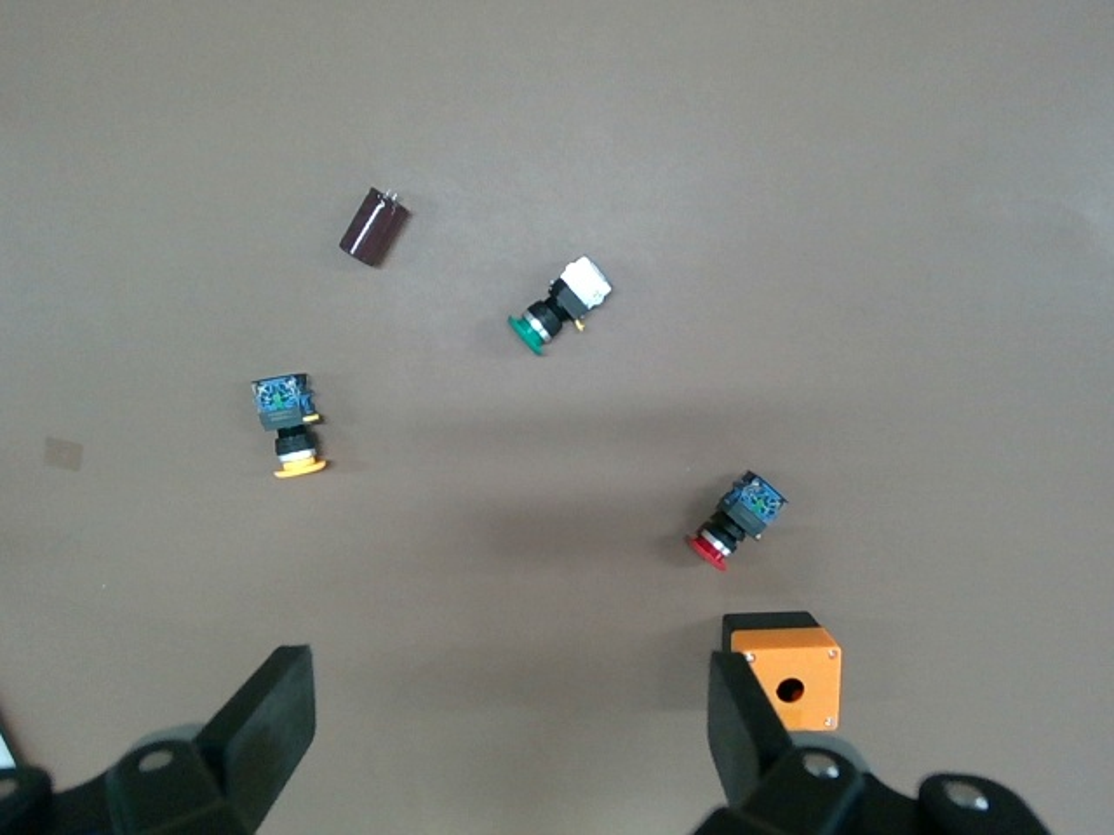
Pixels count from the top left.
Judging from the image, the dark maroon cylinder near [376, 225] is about 5.4 cm long.
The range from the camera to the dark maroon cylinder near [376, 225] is 49.5 cm.
